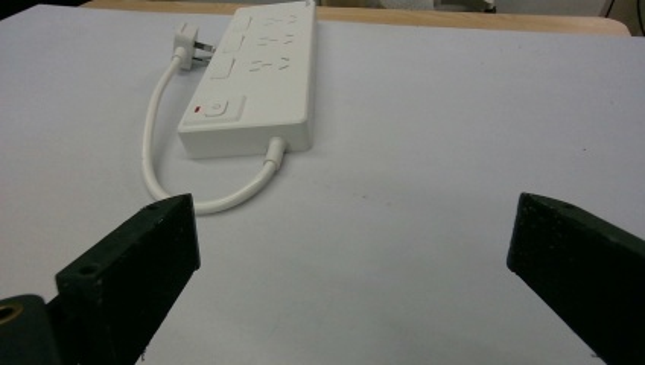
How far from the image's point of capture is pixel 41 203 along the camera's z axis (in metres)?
0.214

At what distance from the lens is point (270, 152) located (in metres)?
0.207

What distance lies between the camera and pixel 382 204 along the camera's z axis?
18.5 cm

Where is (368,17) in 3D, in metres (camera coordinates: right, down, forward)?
(0.060, -0.210, 0.420)

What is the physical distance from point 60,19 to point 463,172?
1.942 feet

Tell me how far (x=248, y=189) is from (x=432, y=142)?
0.397ft

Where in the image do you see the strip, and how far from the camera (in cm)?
(260, 69), 25.6 cm

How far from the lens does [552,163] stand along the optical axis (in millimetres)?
193

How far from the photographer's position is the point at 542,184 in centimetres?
18.3

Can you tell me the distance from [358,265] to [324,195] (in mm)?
49

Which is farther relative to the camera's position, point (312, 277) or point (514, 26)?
point (514, 26)

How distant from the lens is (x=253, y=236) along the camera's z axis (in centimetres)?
17.9

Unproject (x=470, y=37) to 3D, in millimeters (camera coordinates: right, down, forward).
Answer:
(141, -137, 311)

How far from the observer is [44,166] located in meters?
0.240

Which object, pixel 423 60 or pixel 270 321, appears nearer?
pixel 270 321

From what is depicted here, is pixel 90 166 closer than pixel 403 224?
No

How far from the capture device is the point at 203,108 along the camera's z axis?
0.735 ft

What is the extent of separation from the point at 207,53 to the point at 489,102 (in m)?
0.265
